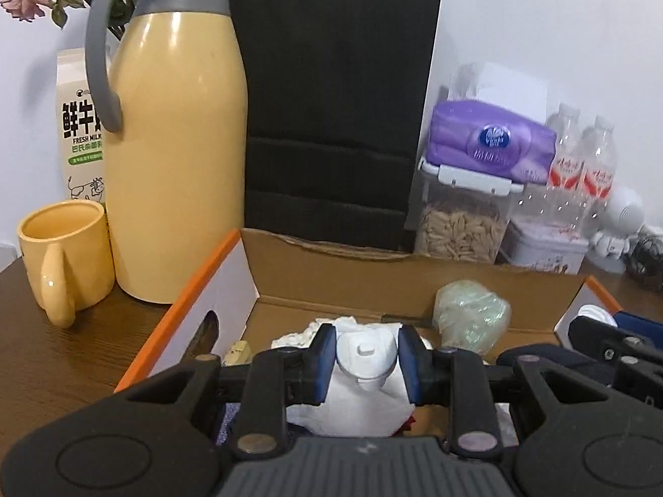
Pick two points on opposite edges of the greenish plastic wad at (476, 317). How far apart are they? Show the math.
True size ≈ 6.3 cm
Opposite edges: (433, 308), (509, 325)
Size in pixels = √((509 - 433)² + (325 - 308)²) = 78 px
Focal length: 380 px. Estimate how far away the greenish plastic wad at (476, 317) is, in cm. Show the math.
Distance from the camera = focal length · true size / size in pixels = 380 · 6.3 / 78 = 30.7 cm
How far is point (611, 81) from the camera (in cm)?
46.1
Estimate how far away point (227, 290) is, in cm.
26.8
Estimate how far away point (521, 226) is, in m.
0.448
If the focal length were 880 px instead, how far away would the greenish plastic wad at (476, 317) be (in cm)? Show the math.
Distance from the camera = focal length · true size / size in pixels = 880 · 6.3 / 78 = 71.1 cm
